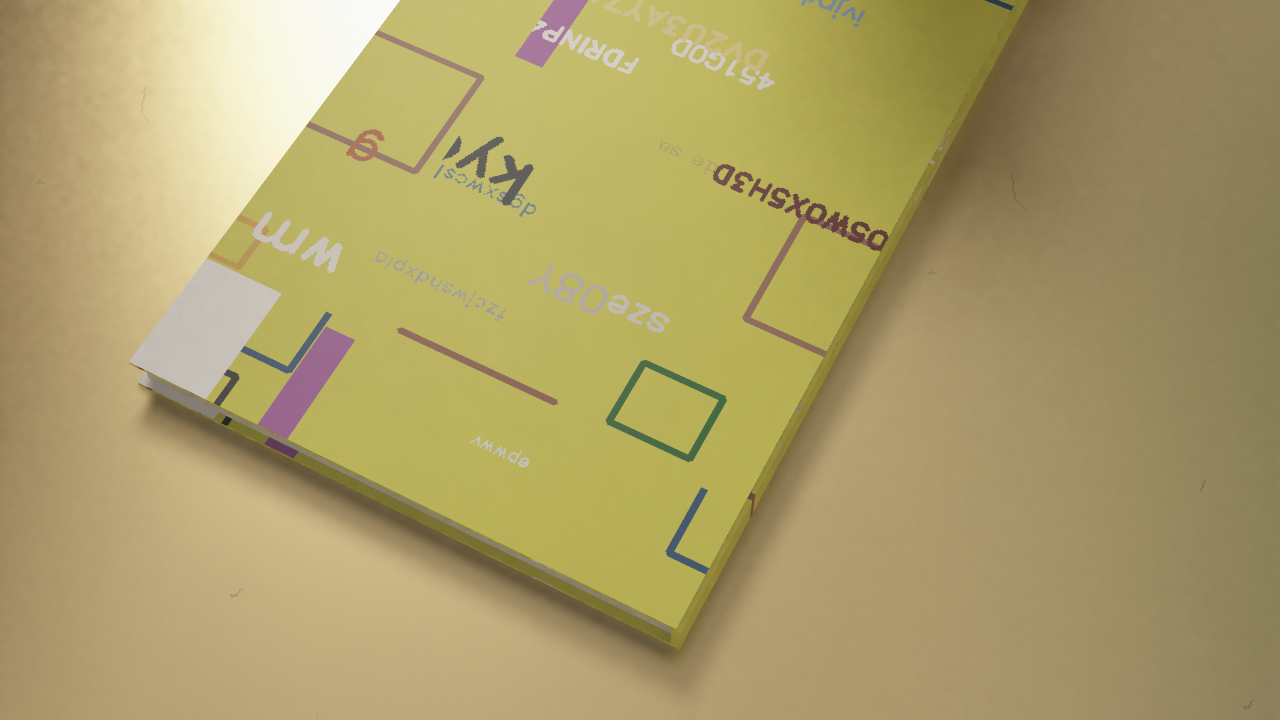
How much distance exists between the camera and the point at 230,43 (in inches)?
18.28

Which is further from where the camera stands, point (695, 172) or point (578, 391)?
point (695, 172)

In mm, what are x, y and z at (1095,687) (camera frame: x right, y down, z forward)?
(92, 66, 386)

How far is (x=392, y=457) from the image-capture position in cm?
39.8

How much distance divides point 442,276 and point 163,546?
8.3 centimetres

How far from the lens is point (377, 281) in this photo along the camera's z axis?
16.51 inches

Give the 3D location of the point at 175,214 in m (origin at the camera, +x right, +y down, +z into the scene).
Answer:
(-0.107, -0.033, 0.440)

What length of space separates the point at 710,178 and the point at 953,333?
0.065 metres

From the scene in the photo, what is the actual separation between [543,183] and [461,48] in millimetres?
43

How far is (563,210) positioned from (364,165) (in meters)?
0.047

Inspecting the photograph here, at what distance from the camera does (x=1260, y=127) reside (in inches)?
17.94

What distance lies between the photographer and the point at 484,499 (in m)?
0.394

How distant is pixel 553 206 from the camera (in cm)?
43.0

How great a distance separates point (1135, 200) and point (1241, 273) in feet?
0.096

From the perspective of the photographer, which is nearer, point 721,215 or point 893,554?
point 893,554

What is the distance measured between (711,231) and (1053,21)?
111mm

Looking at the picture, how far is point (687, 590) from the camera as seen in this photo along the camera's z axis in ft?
1.261

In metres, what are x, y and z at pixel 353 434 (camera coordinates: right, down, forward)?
(-0.060, 0.016, 0.401)

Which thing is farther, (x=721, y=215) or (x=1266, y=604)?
(x=721, y=215)

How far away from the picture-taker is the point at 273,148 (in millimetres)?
449

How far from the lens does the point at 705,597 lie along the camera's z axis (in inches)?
15.44
